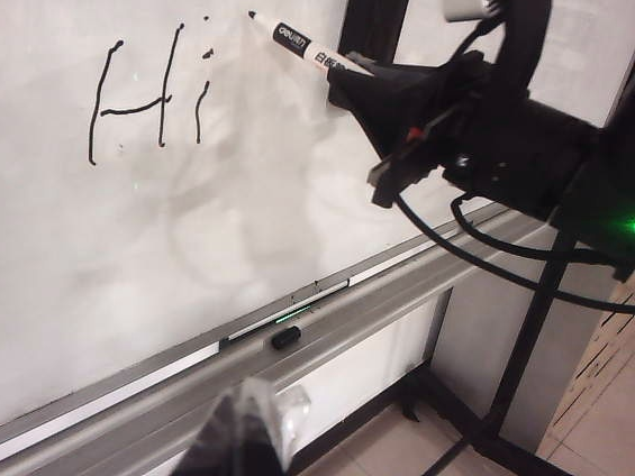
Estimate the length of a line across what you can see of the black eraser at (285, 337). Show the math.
Physical size ≈ 3.5 cm
Endpoints: (271, 345), (299, 331)
Size in pixels = √((299 − 271)² + (345 − 331)²) = 31 px
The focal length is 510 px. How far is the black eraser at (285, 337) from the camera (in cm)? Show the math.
Depth = focal length × physical size / size in pixels = 510 × 3.5 / 31 = 57.6 cm
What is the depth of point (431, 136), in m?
0.28
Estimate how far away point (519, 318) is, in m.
1.39
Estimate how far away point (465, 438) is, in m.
1.41
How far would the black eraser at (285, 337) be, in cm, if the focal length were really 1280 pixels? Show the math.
Depth = focal length × physical size / size in pixels = 1280 × 3.5 / 31 = 144.5 cm
